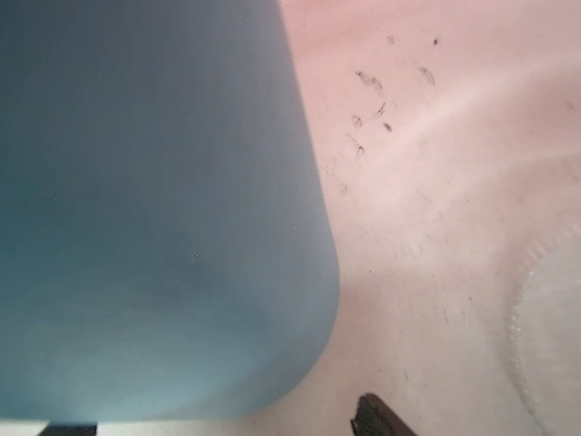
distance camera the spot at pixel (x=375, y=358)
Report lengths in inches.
Approximately 5.3 inches
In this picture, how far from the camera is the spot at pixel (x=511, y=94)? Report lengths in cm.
Approximately 17.4 centimetres
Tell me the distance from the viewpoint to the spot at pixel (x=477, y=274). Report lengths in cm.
Approximately 14.3 centimetres
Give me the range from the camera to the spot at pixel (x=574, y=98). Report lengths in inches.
Approximately 6.7 inches
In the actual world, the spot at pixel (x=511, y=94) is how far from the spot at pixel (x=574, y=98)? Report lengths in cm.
Approximately 2.2 centimetres
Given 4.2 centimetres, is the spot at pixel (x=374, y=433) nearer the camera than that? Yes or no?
No
